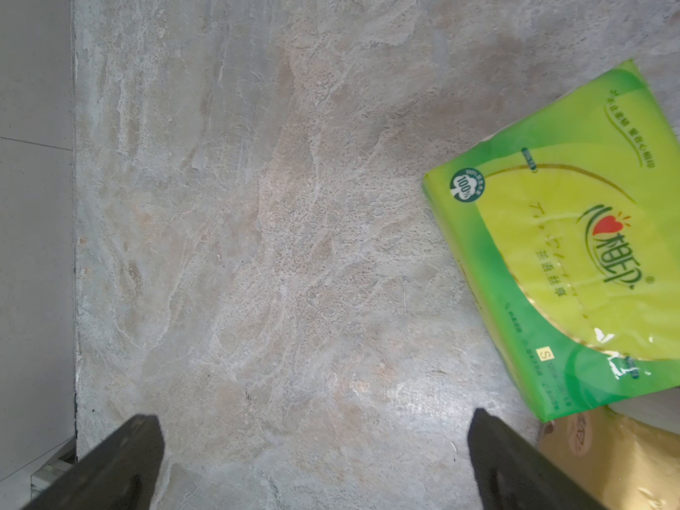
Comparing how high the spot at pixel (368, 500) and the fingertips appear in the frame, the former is lower.
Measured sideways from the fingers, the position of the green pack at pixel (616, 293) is 12.9 centimeters to the right.
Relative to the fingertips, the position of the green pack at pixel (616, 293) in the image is higher.
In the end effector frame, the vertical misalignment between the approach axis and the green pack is 0.1 centimeters up.
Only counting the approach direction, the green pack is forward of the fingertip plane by 5.7 centimeters.
